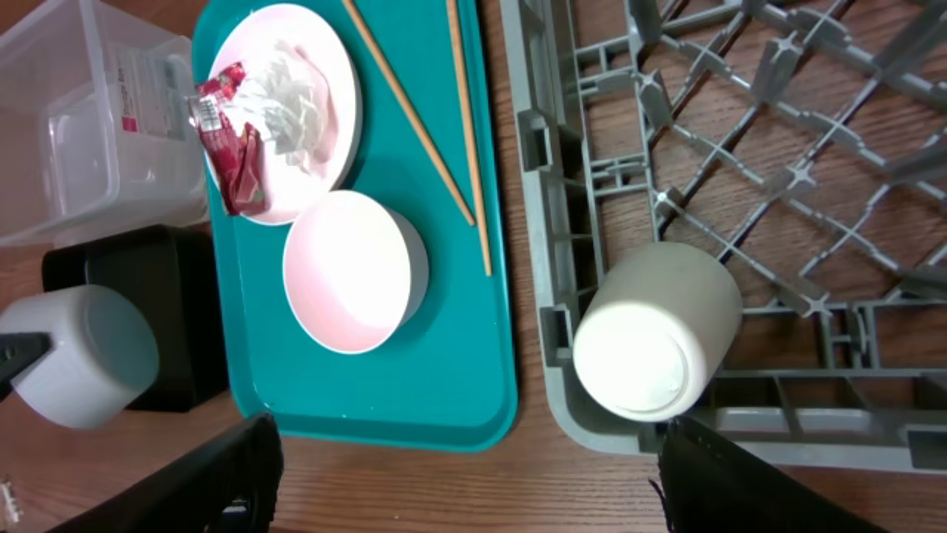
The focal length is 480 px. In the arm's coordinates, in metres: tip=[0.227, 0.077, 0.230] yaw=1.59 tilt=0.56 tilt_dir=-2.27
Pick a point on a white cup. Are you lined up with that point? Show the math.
White cup: pixel (659, 326)
Spot straight below the gripper: (594, 327)
Offset right in the image ≈ 0.026 m
Offset up in the image ≈ 0.003 m
Image right, in the arm's axes = (cos(yaw), sin(yaw)) = (cos(1.59), sin(1.59)) = (-0.019, 1.000)
Image up, in the arm's axes = (-sin(yaw), cos(yaw)) = (-1.000, -0.019)
Move = offset right × image right + offset up × image up = 0.026 × (-0.019, 1.000) + 0.003 × (-1.000, -0.019) = (-0.003, 0.026) m
Target = tip + move = (0.227, 0.077) + (-0.003, 0.026) = (0.224, 0.103) m
Length of the move = √((-0.003)² + 0.026²) = 0.026 m
Lined up (within 0.02 m)? 0.026 ≥ 0.02, so no
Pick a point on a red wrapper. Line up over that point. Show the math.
Red wrapper: pixel (234, 150)
Spot straight below the gripper: (594, 327)
Offset right in the image ≈ -0.337 m
Offset up in the image ≈ 0.113 m
Image right, in the arm's axes = (cos(yaw), sin(yaw)) = (cos(1.59), sin(1.59)) = (-0.019, 1.000)
Image up, in the arm's axes = (-sin(yaw), cos(yaw)) = (-1.000, -0.019)
Move = offset right × image right + offset up × image up = -0.337 × (-0.019, 1.000) + 0.113 × (-1.000, -0.019) = (-0.107, -0.339) m
Target = tip + move = (0.227, 0.077) + (-0.107, -0.339) = (0.120, -0.262) m
Length of the move = √((-0.107)² + (-0.339)²) = 0.355 m
Lined up before the move (within 0.02 m)? 0.355 ≥ 0.02, so no
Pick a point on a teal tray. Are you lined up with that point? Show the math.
Teal tray: pixel (419, 394)
Spot straight below the gripper: (594, 327)
Offset right in the image ≈ -0.159 m
Offset up in the image ≈ -0.090 m
Image right, in the arm's axes = (cos(yaw), sin(yaw)) = (cos(1.59), sin(1.59)) = (-0.019, 1.000)
Image up, in the arm's axes = (-sin(yaw), cos(yaw)) = (-1.000, -0.019)
Move = offset right × image right + offset up × image up = -0.159 × (-0.019, 1.000) + (-0.090) × (-1.000, -0.019) = (0.093, -0.157) m
Target = tip + move = (0.227, 0.077) + (0.093, -0.157) = (0.320, -0.080) m
Length of the move = √(0.093² + (-0.157)²) = 0.182 m
Lined up (within 0.02 m)? 0.182 ≥ 0.02, so no
